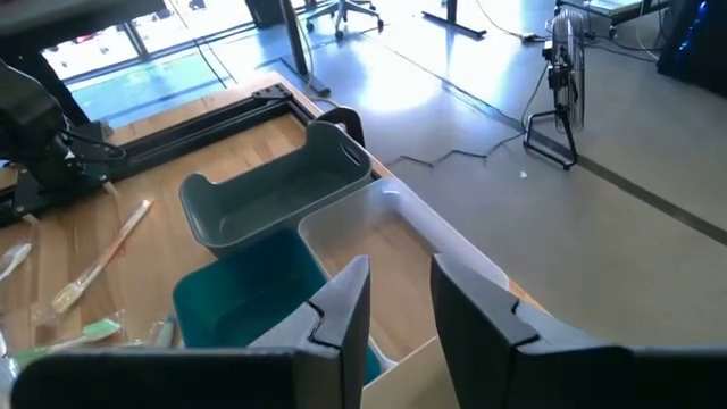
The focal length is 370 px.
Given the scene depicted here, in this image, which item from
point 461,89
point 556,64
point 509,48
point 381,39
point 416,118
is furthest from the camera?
point 381,39

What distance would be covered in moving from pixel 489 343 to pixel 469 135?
206.4cm

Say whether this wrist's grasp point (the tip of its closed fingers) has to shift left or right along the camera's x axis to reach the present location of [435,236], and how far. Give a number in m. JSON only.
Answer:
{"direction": "right", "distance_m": 0.058}

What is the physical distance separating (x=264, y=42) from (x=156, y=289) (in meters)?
3.284

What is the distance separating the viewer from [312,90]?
257.1cm

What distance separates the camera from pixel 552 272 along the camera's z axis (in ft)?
4.501

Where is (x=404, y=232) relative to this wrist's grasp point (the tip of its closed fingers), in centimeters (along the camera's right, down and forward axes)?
(3.0, 1.5, 32.7)

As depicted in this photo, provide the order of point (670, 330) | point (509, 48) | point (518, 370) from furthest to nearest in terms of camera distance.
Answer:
1. point (509, 48)
2. point (670, 330)
3. point (518, 370)

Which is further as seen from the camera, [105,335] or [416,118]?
[416,118]

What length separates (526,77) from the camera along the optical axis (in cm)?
241.7

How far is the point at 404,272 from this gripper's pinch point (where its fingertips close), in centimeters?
29.8

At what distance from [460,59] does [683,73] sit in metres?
1.359

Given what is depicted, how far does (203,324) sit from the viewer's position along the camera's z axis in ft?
1.185

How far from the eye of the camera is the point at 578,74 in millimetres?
1679

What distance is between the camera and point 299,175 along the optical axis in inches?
20.28

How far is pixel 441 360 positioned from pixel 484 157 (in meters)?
1.729

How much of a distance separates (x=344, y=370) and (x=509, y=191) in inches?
69.09

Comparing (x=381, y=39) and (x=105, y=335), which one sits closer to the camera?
(x=105, y=335)

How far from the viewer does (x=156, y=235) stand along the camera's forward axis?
1.579 feet

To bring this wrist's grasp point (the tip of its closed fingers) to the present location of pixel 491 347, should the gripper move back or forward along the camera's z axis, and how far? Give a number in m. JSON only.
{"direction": "back", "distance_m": 0.043}

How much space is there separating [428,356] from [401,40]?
3.183 meters

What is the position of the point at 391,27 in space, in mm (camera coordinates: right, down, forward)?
(186, -1576, 3288)

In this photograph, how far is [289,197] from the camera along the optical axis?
1.642ft

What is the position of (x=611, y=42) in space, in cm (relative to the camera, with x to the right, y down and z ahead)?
(176.9, -118.4, 267.8)

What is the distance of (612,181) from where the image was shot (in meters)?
1.668

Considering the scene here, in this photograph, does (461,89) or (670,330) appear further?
(461,89)

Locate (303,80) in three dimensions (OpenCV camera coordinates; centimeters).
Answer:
(-48.7, -90.4, 268.8)
